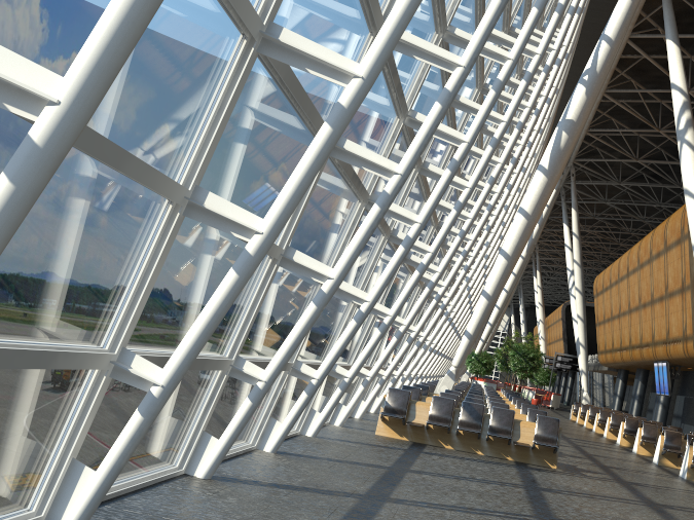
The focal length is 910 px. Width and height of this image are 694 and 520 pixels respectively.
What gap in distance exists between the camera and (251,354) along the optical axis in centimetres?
924

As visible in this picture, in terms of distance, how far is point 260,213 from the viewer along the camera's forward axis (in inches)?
299

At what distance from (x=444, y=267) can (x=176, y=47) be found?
11.6 meters

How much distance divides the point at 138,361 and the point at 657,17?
1428 inches

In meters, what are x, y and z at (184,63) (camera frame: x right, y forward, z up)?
(-0.88, 5.20, 1.06)

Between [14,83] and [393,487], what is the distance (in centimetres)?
754

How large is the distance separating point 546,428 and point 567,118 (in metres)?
9.53

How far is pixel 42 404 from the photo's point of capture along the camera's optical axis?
523 centimetres

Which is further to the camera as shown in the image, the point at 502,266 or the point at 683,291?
the point at 683,291

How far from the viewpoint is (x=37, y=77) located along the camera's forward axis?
3106mm

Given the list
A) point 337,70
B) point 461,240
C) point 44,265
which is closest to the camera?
point 44,265

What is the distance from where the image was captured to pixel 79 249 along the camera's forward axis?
491cm

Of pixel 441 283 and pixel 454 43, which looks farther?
pixel 441 283

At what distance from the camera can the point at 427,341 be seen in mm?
24275

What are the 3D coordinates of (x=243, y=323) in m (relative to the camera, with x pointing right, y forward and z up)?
(-0.95, 8.41, -0.59)

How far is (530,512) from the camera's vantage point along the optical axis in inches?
380

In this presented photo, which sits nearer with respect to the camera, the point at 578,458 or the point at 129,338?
the point at 129,338

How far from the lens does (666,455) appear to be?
69.1 ft

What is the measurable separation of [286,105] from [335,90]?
1.19 metres

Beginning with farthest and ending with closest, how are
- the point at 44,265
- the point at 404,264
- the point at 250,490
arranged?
the point at 404,264
the point at 250,490
the point at 44,265

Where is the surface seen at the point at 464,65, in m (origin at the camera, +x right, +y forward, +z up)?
(1.07, 8.39, 1.75)

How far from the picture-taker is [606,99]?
159ft

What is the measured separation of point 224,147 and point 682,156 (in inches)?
872
